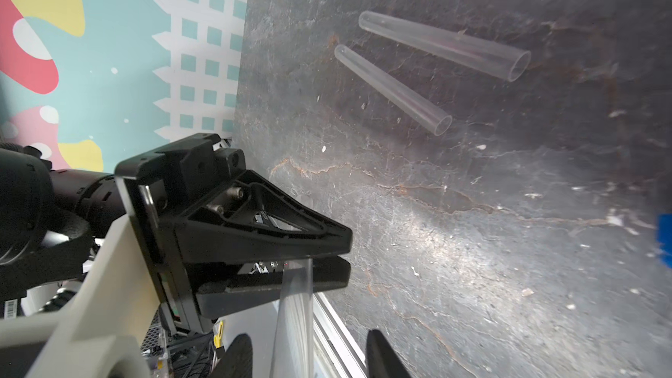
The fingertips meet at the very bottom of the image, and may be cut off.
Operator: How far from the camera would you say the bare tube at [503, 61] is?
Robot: Around 158 millimetres.
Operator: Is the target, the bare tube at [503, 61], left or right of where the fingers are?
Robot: Right.
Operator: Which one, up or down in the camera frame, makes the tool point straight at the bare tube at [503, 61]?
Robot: Up.
